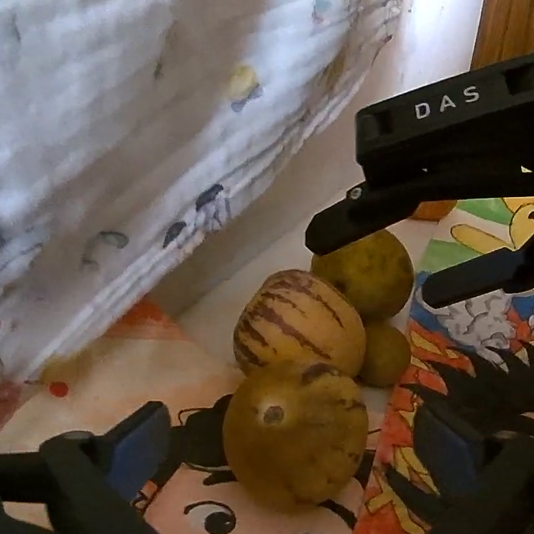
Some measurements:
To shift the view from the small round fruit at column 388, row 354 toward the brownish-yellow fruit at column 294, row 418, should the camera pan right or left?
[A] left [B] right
A
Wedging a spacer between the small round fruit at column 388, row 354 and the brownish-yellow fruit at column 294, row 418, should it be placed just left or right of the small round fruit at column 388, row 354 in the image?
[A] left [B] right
A
